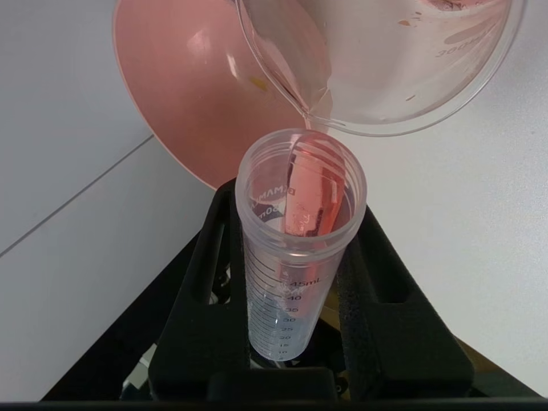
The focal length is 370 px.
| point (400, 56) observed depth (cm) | 21.3 |
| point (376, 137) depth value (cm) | 26.4 |
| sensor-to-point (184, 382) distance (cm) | 6.2 |
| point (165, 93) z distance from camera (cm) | 27.1 |
